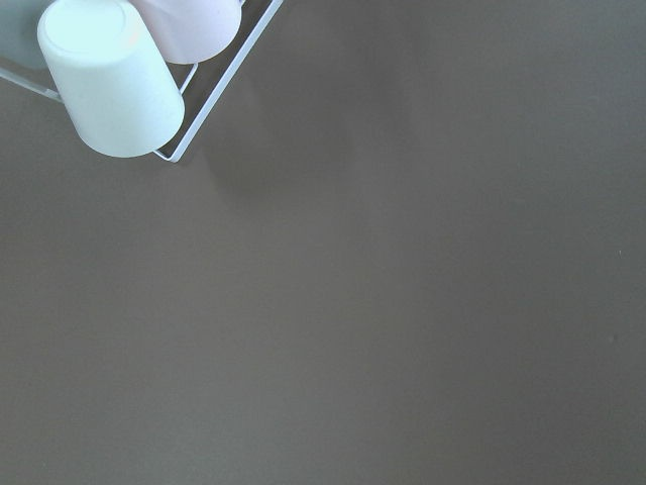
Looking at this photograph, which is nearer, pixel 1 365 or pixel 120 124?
pixel 120 124

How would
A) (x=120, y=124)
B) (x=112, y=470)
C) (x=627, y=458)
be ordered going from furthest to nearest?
(x=112, y=470)
(x=627, y=458)
(x=120, y=124)

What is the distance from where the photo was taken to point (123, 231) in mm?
404

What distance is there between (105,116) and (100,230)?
0.147m

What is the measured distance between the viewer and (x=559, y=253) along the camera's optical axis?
38.0 cm

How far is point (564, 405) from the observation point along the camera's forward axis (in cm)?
38.2

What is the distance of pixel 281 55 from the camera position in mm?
397

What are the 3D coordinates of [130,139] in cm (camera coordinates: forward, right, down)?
(31.0, -12.7, -6.9)

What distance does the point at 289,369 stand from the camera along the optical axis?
15.57 inches

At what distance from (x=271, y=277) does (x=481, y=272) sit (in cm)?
17.4

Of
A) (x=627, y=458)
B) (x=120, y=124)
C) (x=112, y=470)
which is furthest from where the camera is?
(x=112, y=470)

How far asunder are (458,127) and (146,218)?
0.895 ft

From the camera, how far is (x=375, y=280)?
0.390m

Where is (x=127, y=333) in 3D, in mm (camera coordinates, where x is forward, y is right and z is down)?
(404, -168, 76)

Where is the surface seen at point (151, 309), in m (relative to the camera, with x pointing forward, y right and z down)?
(0.402, -0.147, 0.055)

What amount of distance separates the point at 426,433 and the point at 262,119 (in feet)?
0.971

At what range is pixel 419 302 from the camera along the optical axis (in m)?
0.388

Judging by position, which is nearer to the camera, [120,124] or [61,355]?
[120,124]

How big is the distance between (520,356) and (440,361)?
64 mm

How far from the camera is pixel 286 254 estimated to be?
395 millimetres

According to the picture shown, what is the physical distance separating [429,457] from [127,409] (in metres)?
0.260

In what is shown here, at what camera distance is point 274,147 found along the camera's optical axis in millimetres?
396
